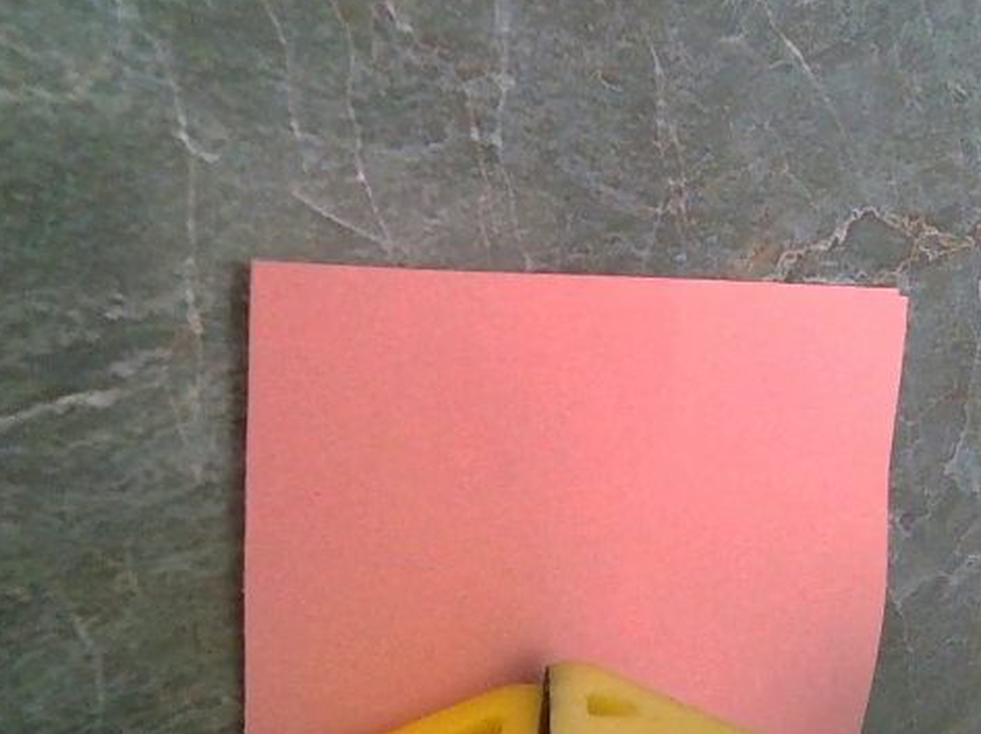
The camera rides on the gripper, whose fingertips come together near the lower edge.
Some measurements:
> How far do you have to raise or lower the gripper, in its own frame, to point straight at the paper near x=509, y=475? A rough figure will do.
0.03 meters up
